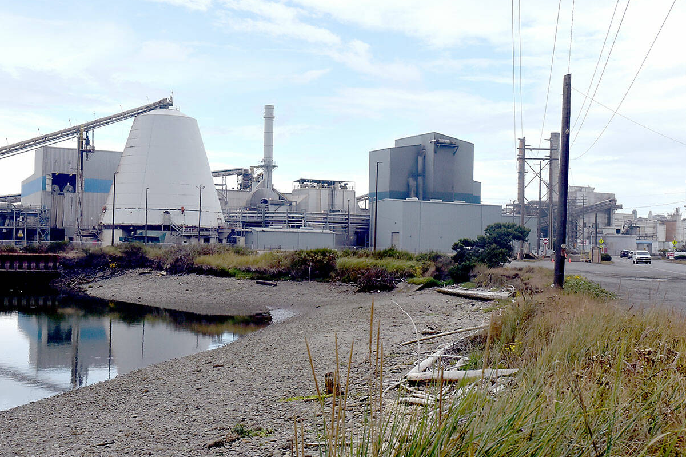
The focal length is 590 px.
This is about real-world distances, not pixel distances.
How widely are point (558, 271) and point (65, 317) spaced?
16589mm

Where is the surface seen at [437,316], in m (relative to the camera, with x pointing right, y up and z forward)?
(2.15, -2.00, 13.41)

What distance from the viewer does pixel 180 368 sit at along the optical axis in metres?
11.0

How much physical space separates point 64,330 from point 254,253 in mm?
17429

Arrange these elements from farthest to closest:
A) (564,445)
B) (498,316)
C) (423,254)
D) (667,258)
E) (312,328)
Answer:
(667,258), (423,254), (312,328), (498,316), (564,445)

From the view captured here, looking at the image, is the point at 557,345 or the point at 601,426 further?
the point at 557,345

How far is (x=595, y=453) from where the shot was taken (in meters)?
2.59

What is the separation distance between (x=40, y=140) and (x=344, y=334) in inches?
1705

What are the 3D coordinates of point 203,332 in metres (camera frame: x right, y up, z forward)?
(-4.05, -3.00, 16.98)

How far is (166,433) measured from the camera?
647 centimetres

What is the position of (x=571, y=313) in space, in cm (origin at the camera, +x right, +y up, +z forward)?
(241, -90, 618)

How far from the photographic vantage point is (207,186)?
150ft

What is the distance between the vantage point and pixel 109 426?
23.7 feet

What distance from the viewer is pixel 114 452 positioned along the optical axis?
595cm

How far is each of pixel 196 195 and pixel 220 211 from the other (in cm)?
299

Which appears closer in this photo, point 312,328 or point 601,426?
point 601,426

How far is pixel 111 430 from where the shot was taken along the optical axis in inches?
275

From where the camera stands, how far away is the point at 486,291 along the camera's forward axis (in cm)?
1692

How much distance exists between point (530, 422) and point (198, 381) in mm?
7744

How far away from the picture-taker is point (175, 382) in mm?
9735

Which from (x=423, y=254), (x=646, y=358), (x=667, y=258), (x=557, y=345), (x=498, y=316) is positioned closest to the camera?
(x=646, y=358)

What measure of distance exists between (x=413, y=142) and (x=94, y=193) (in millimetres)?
29569

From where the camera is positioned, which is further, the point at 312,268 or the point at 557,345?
the point at 312,268
